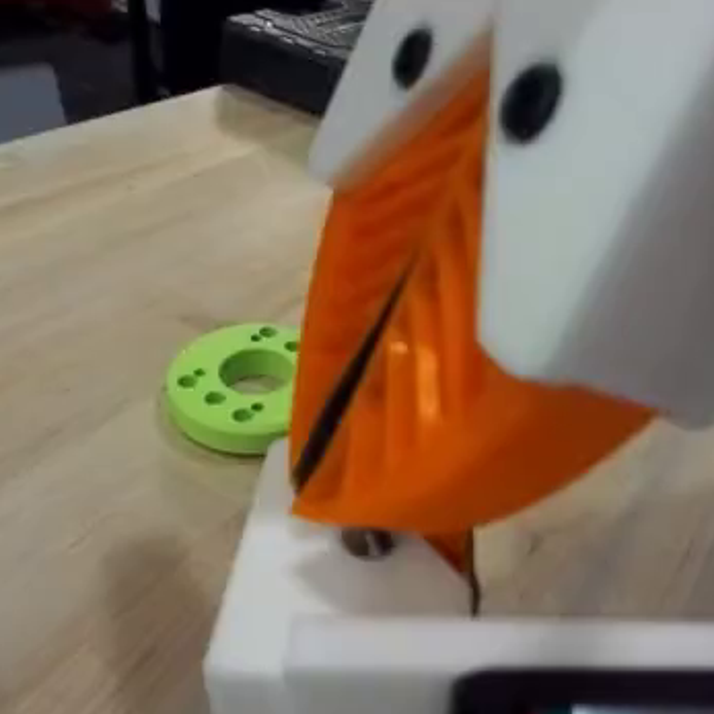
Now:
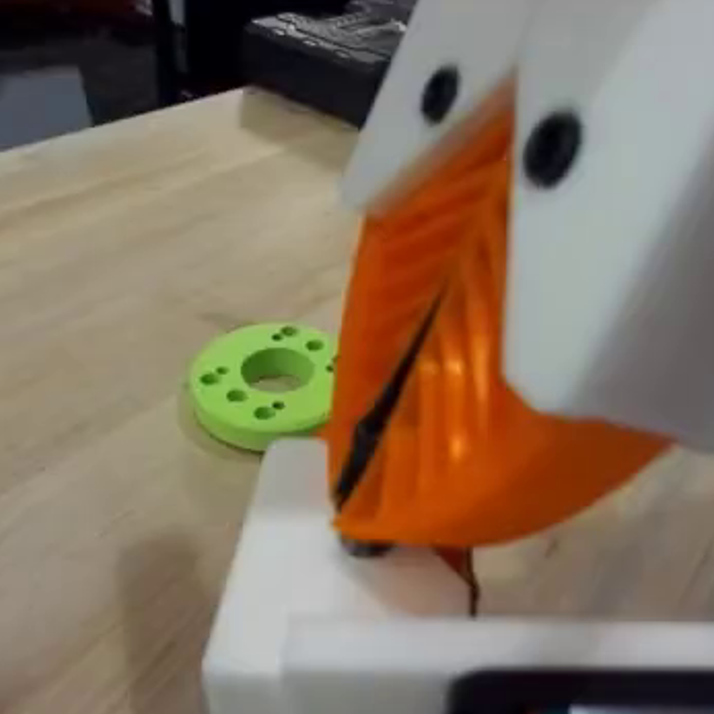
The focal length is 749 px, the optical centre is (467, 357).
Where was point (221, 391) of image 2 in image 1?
[199, 394]
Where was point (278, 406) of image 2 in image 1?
[257, 407]
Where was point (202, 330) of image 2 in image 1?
[179, 332]
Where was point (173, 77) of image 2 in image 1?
[150, 74]
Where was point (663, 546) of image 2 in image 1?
[645, 543]
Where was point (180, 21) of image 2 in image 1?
[155, 18]
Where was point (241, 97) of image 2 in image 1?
[219, 95]
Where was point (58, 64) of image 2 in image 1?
[32, 62]
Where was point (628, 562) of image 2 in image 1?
[611, 560]
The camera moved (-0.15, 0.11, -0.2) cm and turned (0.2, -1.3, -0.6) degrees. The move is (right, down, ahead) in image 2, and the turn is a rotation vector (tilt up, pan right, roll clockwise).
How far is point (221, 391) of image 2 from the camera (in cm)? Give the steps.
In image 1: (199, 394)
Lens distortion: small
Corrected for the turn = (199, 394) rotated by (-0.2, 1.3, 0.6) degrees = (218, 394)
Disparity in x = 218 - 221 = -3 px, too small to triangulate
Depth by eye ≈ 38.1 cm
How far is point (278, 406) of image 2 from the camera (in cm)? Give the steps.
In image 1: (257, 407)
Lens distortion: small
Corrected for the turn = (257, 407) rotated by (-0.2, 1.3, 0.6) degrees = (275, 407)
Disparity in x = 275 - 278 = -3 px, too small to triangulate
Depth by eye ≈ 38.1 cm
